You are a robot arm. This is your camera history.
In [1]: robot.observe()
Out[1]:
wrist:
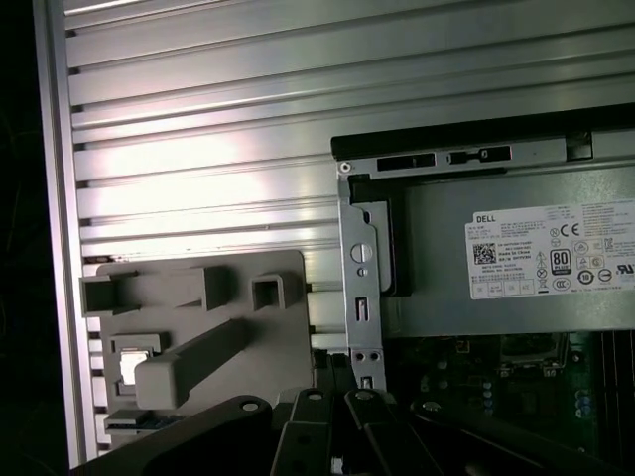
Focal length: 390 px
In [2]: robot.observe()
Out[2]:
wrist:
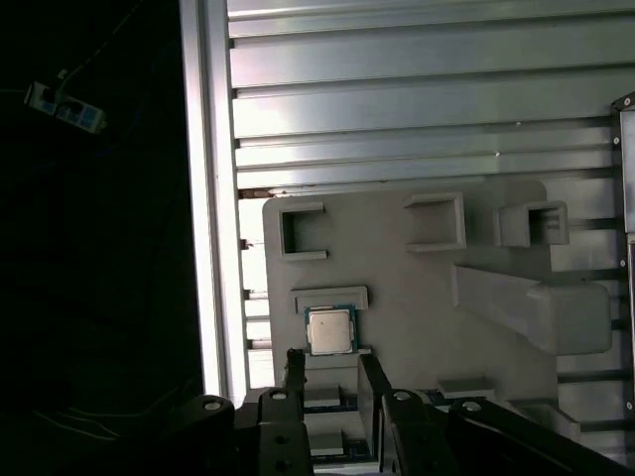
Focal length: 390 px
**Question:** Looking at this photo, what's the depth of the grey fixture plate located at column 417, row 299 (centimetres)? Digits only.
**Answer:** 30.1

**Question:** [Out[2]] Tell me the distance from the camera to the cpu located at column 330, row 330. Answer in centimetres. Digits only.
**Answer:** 29.1

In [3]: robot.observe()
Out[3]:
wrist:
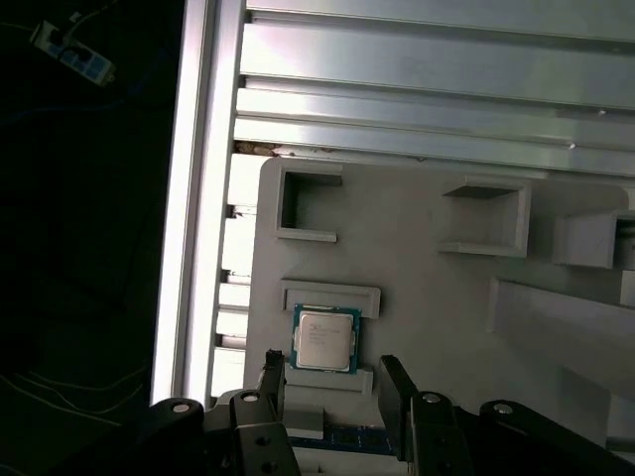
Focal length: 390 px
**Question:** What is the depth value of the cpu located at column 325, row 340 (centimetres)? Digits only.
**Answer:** 22.1

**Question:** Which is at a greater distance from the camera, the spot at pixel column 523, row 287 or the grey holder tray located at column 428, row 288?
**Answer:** grey holder tray located at column 428, row 288

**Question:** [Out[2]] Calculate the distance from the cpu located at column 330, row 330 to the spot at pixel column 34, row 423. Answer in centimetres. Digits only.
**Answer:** 133.9

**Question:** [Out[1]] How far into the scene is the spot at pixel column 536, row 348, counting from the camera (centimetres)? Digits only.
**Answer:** 31.5

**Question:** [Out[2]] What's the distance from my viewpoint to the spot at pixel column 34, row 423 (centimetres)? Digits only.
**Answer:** 118.8

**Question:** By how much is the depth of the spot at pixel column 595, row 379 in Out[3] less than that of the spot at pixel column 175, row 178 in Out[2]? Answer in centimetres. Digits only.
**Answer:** 101.7

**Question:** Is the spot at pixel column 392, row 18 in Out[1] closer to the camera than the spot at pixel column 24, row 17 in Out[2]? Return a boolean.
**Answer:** True

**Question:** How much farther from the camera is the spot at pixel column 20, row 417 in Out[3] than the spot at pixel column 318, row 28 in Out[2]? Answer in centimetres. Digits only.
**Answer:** 81.2

